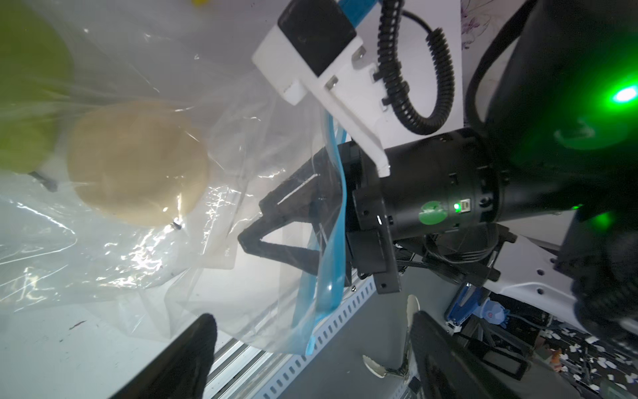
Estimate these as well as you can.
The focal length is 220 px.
| the pale round fruit near column 138, row 157 horizontal side vs hand | left |
| jaw tips to the pale round fruit near column 138, row 157 forward along the gripper's axis | 6.4 cm |
| Image-frame vertical shift to point the fingers at the pale round fruit near column 138, row 157 | up |
